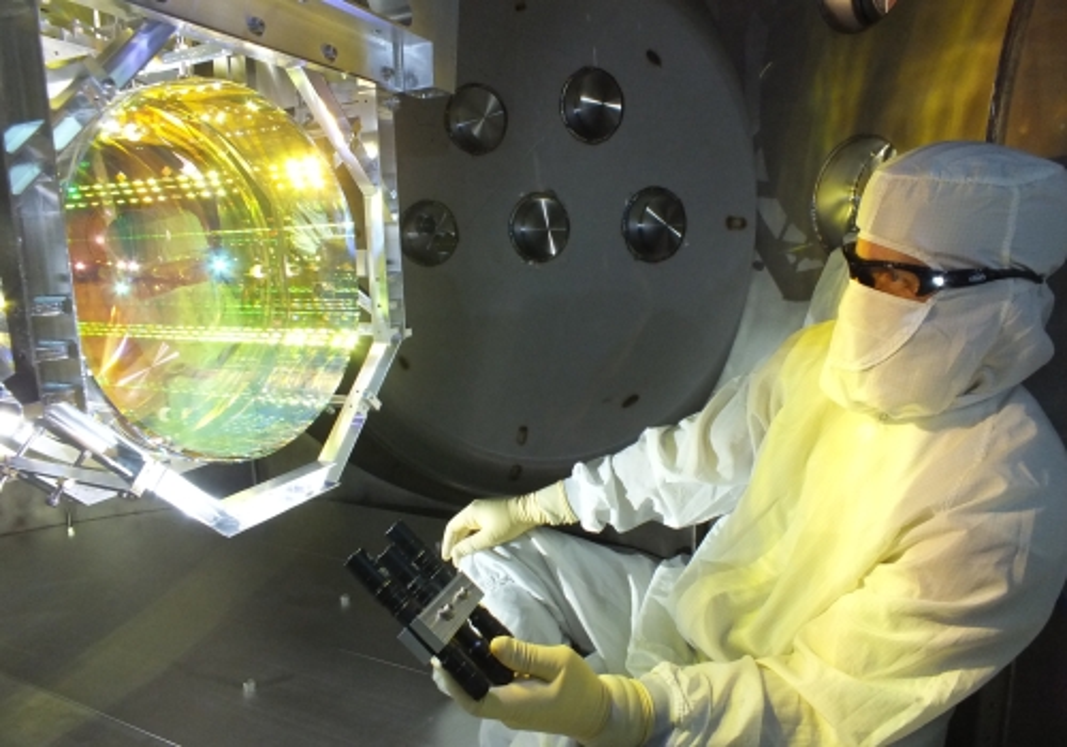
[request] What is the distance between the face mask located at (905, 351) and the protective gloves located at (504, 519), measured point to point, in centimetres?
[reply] 48.0cm.
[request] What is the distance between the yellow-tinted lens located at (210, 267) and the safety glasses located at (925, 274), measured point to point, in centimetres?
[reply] 61.0cm.
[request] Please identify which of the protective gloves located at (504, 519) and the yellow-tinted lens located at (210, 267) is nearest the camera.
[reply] The yellow-tinted lens.
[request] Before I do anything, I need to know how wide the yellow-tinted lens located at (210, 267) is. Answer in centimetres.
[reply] 33.3cm.
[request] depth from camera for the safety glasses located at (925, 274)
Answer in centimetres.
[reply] 91.3cm.
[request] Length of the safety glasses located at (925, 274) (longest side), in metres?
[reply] 0.150m.
